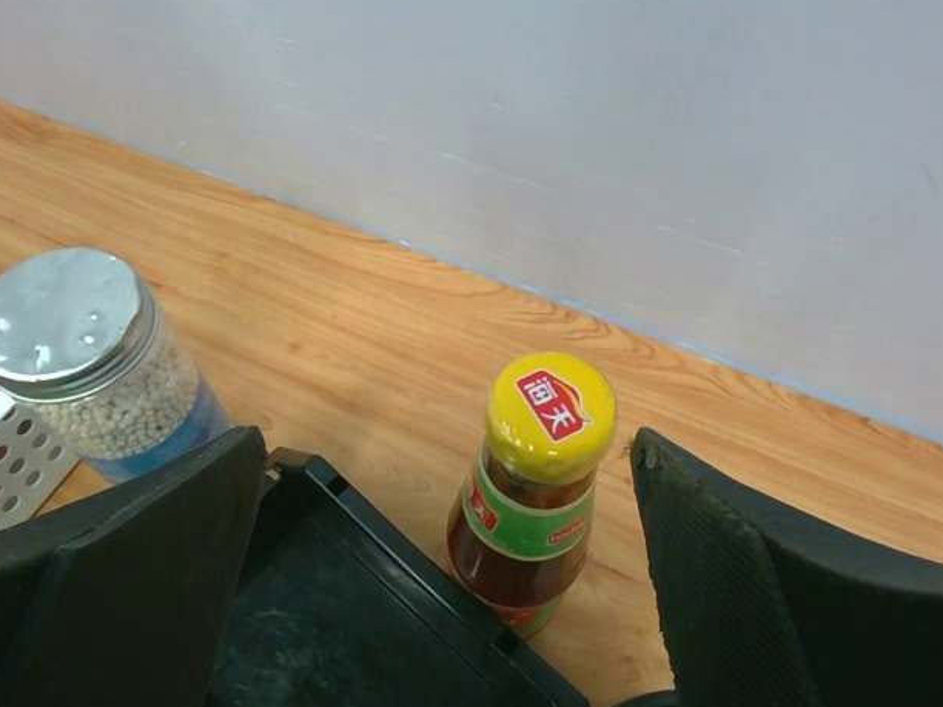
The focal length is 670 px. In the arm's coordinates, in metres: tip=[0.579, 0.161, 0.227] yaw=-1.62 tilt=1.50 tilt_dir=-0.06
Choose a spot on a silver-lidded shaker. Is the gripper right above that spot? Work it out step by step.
Silver-lidded shaker: at (76, 345)
Spot straight below the gripper: (437, 598)
Gap right in the image ~ -0.121 m
Gap up in the image ~ 0.059 m
Image right, in the arm's axes = (cos(yaw), sin(yaw)) = (cos(-1.62), sin(-1.62)) = (-0.049, -0.999)
Image up, in the arm's axes = (-sin(yaw), cos(yaw)) = (0.999, -0.049)
Move = gap right * image right + gap up * image up = -0.121 * (-0.049, -0.999) + 0.059 * (0.999, -0.049) = (0.065, 0.118) m
New position = tip + move = (0.579, 0.161) + (0.065, 0.118) = (0.644, 0.279) m
Distance to move = sqrt(0.065**2 + 0.118**2) = 0.135 m
Lined up (within 0.02 m)? 0.135 >= 0.02, so no
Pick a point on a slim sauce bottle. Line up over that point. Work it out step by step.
Slim sauce bottle: at (524, 505)
Spot straight below the gripper: (437, 598)
Gap right in the image ~ 0.023 m
Gap up in the image ~ 0.001 m
Image right, in the arm's axes = (cos(yaw), sin(yaw)) = (cos(-1.62), sin(-1.62)) = (-0.049, -0.999)
Image up, in the arm's axes = (-sin(yaw), cos(yaw)) = (0.999, -0.049)
Move = gap right * image right + gap up * image up = 0.023 * (-0.049, -0.999) + 0.001 * (0.999, -0.049) = (0.000, -0.023) m
New position = tip + move = (0.579, 0.161) + (0.000, -0.023) = (0.579, 0.138) m
Distance to move = sqrt(0.000**2 + (-0.023)**2) = 0.023 m
Lined up before moving (within 0.02 m)? 0.023 >= 0.02, so no
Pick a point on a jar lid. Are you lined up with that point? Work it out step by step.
Jar lid: at (552, 407)
Spot straight below the gripper: (437, 598)
Gap right in the image ~ 0.026 m
Gap up in the image ~ 0.013 m
Image right, in the arm's axes = (cos(yaw), sin(yaw)) = (cos(-1.62), sin(-1.62)) = (-0.049, -0.999)
Image up, in the arm's axes = (-sin(yaw), cos(yaw)) = (0.999, -0.049)
Move = gap right * image right + gap up * image up = 0.026 * (-0.049, -0.999) + 0.013 * (0.999, -0.049) = (0.012, -0.027) m
New position = tip + move = (0.579, 0.161) + (0.012, -0.027) = (0.591, 0.134) m
Distance to move = sqrt(0.012**2 + (-0.027)**2) = 0.030 m
Lined up (within 0.02 m)? 0.030 >= 0.02, so no
